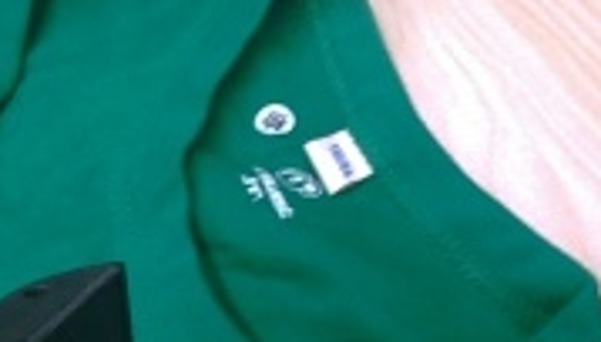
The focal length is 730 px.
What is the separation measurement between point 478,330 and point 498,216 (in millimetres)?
30

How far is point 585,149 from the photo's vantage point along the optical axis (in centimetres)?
18.1

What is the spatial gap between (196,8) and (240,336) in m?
0.099

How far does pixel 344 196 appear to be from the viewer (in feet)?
0.574

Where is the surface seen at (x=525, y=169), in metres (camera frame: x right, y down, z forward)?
(0.057, -0.001, 0.179)

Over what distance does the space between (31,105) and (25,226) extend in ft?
0.116

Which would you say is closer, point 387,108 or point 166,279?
point 166,279

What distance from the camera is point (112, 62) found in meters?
0.203

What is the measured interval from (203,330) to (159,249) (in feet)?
0.075

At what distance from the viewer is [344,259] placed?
0.166m

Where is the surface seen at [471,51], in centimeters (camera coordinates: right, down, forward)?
(4.8, -3.3, 20.1)

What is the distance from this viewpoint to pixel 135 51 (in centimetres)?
20.5

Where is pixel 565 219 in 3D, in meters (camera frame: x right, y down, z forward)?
(0.064, 0.012, 0.170)

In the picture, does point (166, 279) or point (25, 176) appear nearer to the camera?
point (166, 279)

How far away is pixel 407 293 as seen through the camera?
0.160 metres

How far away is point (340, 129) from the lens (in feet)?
0.612

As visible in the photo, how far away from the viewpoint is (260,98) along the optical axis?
194 millimetres

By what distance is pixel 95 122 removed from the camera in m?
0.192

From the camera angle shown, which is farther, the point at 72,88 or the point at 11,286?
the point at 72,88

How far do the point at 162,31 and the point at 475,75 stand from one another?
0.085m
